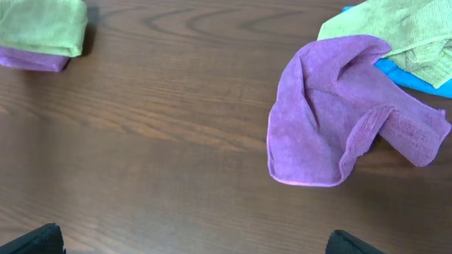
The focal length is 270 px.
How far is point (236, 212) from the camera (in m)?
0.360
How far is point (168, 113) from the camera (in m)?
0.442
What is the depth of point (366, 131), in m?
0.318
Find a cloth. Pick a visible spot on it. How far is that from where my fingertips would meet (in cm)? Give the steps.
Where the fingertips would meet: at (192, 249), depth ≈ 9.5 cm
Cloth: at (330, 107), depth ≈ 38.7 cm
Ahead = object depth - fingertip depth = 38.7 - 9.5 = 29.2 cm
Right of the fingertips ≈ 19.8 cm
Down from the fingertips ≈ -9.5 cm
Straight-line distance = sqrt(ahead^2 + right^2 + down^2) = sqrt(29.2^2 + 19.8^2 + (-9.5)^2) = 36.5 cm
